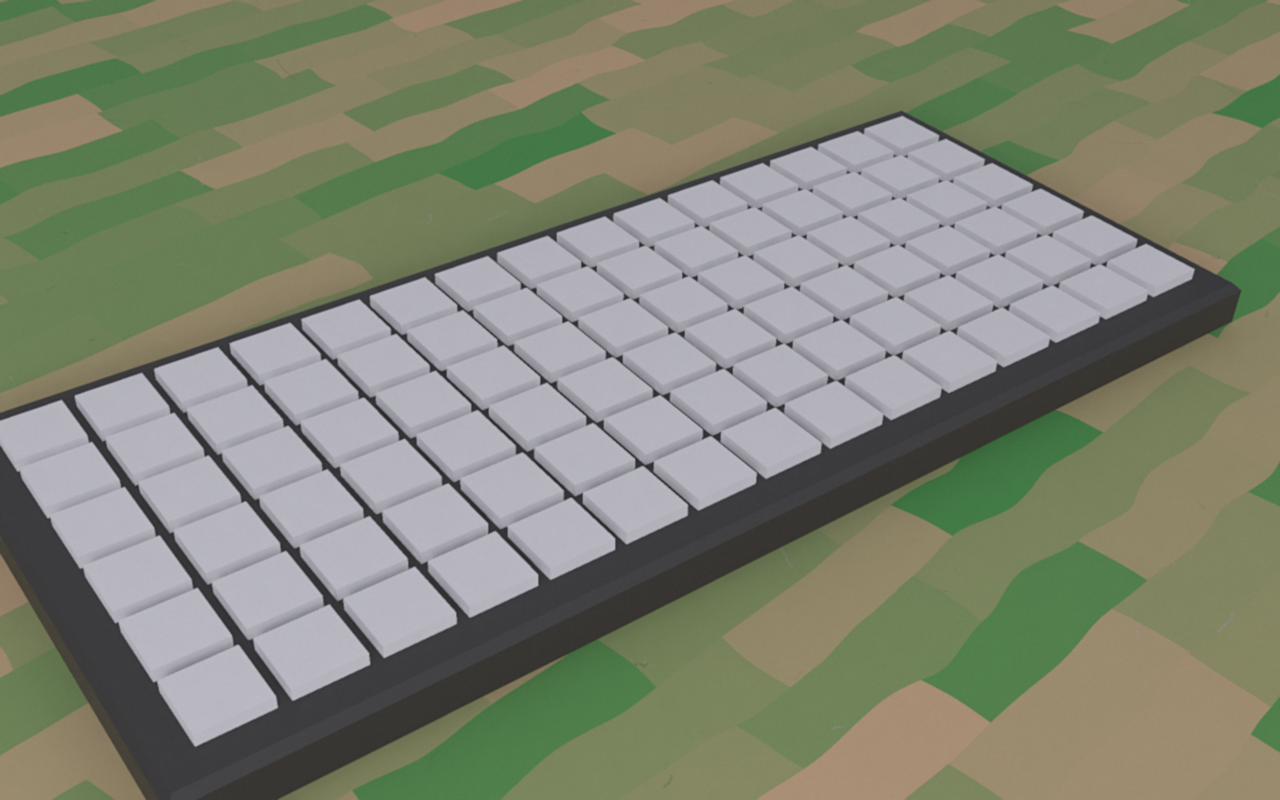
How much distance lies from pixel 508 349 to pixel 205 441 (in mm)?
76

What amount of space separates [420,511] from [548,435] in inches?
1.50

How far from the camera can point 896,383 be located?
1.198 ft

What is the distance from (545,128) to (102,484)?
0.225 meters

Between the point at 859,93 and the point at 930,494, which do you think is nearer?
the point at 930,494

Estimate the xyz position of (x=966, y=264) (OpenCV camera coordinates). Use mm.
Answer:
(88, -36, 414)

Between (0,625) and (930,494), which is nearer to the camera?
(0,625)

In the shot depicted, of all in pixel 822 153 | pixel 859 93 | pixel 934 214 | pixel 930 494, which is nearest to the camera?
pixel 930 494

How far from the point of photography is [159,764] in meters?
0.271

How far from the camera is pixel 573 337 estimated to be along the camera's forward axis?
1.239 feet

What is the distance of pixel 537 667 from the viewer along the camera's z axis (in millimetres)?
308

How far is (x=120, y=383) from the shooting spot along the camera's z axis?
0.358m

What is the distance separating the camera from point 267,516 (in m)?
0.326

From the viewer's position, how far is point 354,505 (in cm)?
32.5

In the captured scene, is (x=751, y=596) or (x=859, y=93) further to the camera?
(x=859, y=93)

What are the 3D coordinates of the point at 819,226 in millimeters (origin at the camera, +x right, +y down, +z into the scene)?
(50, -48, 429)

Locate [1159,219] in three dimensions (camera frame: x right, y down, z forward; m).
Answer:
(0.158, -0.055, 0.468)

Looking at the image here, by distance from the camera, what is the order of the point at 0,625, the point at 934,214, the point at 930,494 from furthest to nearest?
the point at 934,214 > the point at 930,494 > the point at 0,625

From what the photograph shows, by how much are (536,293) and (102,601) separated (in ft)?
0.464

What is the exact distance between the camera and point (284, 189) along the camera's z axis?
47.0 cm

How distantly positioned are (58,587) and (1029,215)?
0.273 metres

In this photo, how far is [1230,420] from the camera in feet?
1.263

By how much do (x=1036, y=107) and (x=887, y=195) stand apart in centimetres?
11.8
